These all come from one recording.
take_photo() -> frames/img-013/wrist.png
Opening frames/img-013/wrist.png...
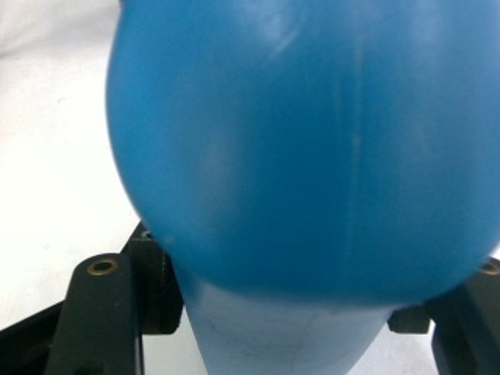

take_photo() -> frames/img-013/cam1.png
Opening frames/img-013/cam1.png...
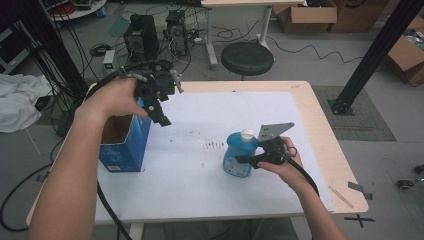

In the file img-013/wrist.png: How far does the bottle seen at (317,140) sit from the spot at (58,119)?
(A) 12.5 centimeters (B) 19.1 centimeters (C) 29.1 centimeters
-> C
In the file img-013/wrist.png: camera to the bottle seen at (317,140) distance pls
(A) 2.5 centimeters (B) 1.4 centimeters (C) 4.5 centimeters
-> C
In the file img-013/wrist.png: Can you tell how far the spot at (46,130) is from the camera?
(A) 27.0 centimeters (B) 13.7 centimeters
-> A
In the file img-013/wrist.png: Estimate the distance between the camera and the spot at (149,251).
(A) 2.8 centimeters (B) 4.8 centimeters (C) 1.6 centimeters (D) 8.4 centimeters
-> D
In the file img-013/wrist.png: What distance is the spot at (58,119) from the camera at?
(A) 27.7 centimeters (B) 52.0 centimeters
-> A
